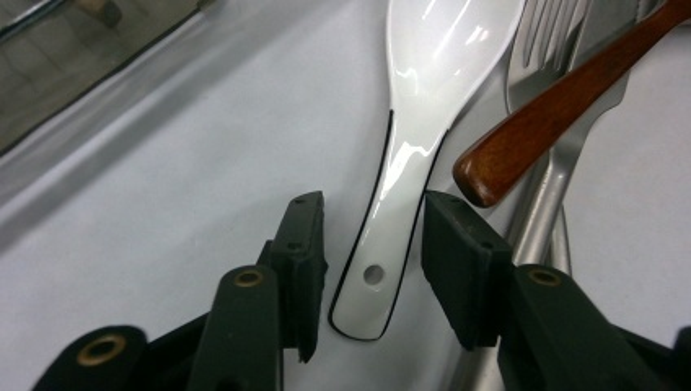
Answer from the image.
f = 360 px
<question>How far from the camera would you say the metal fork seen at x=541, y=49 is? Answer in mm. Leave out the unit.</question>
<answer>124</answer>
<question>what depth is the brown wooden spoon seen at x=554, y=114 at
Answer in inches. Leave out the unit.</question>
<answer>4.0</answer>
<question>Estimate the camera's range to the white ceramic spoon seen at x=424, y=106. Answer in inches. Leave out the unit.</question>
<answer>4.3</answer>
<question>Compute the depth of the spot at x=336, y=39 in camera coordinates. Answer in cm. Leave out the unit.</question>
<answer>12.4</answer>
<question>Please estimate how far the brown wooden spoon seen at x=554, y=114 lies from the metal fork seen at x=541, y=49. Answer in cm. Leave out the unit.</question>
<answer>3.6</answer>
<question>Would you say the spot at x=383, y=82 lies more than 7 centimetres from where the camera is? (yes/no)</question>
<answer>Yes.</answer>
